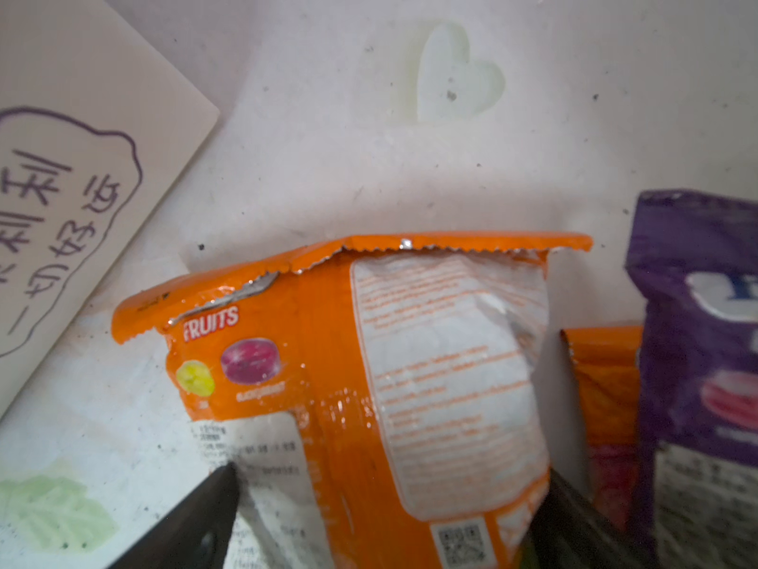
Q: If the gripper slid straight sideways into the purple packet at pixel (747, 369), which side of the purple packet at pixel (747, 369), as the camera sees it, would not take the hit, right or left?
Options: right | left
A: right
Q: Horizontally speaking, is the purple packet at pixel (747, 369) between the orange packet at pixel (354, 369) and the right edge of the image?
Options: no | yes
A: yes
